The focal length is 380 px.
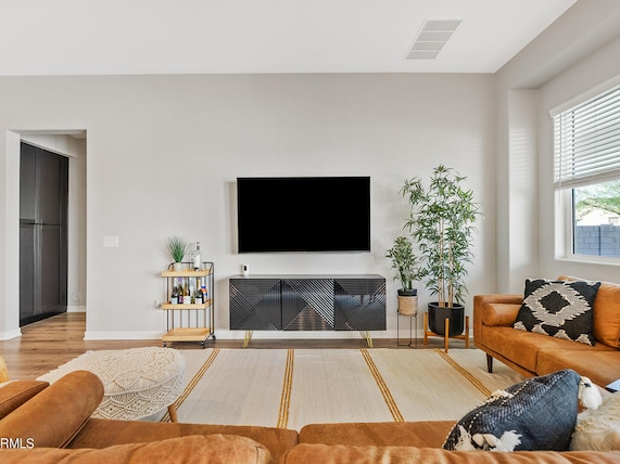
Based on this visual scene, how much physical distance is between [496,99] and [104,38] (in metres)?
3.97

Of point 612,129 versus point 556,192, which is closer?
point 612,129

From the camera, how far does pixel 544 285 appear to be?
2.78m

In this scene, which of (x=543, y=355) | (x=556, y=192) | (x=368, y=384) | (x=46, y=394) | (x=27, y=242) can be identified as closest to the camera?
(x=46, y=394)

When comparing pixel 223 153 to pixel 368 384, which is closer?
pixel 368 384

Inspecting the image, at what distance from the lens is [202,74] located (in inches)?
164

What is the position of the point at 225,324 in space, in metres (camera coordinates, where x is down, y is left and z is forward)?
(1.01, 0.93, 4.16)

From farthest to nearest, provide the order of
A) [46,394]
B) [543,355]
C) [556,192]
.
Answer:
[556,192] → [543,355] → [46,394]

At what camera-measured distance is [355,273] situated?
4151 millimetres

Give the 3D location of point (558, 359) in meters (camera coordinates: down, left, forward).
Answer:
(0.72, -1.40, 2.17)

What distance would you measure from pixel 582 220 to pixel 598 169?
1.68ft

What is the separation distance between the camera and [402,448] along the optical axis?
69 cm

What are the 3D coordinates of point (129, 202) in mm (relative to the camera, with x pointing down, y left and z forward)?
(-326, 1971, 4146)

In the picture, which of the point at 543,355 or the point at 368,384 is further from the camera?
the point at 368,384

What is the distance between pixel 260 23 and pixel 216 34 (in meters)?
0.43

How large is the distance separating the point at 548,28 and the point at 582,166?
48.1 inches

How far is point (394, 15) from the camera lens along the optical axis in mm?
3068

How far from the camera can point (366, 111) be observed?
13.8 feet

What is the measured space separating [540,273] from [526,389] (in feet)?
11.9

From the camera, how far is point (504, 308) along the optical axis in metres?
2.91

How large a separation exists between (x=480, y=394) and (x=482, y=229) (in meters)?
2.09

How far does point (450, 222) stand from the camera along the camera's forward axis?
385 cm

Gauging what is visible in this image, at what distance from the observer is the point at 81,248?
18.8 feet
